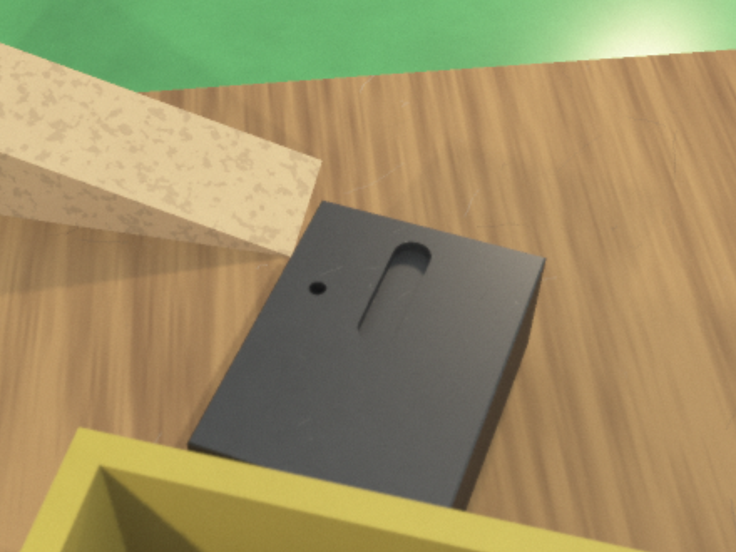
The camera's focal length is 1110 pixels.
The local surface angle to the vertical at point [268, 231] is 73°.
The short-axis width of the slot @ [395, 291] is 1.0 cm.
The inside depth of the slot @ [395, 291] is 0.3 cm.
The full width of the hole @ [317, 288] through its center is 0.5 cm.
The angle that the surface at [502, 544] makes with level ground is 0°.
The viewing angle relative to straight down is 42°.
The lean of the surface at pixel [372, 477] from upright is 90°.
